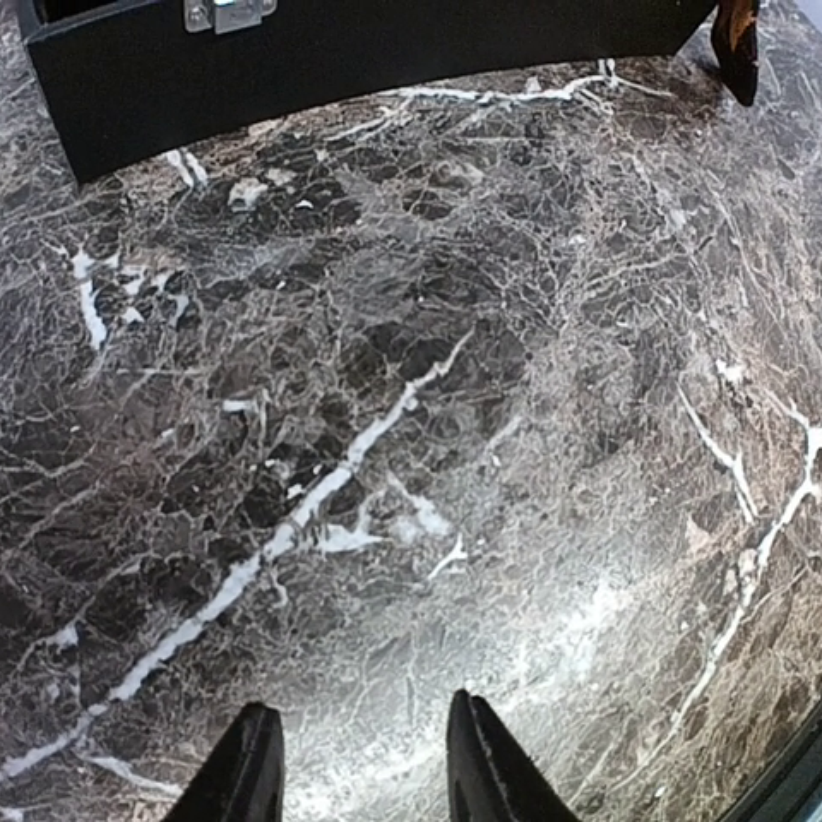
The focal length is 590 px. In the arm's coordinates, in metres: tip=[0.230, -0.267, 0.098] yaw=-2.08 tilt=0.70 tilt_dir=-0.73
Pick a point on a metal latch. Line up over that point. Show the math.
Metal latch: at (223, 24)
Going straight down, the gripper lands at: (309, 650)
Gap right in the image ≈ -0.037 m
Gap up in the image ≈ 0.185 m
Image right, in the arm's axes = (cos(yaw), sin(yaw)) = (cos(-2.08), sin(-2.08)) = (-0.487, -0.873)
Image up, in the arm's axes = (-sin(yaw), cos(yaw)) = (0.873, -0.487)
Move = gap right × image right + gap up × image up = -0.037 × (-0.487, -0.873) + 0.185 × (0.873, -0.487) = (0.180, -0.058) m
Target = tip + move = (0.230, -0.267) + (0.180, -0.058) = (0.410, -0.325) m
Distance to move = √(0.180² + (-0.058)²) = 0.189 m
Lined up before the move (within 0.02 m)? 0.189 ≥ 0.02, so no
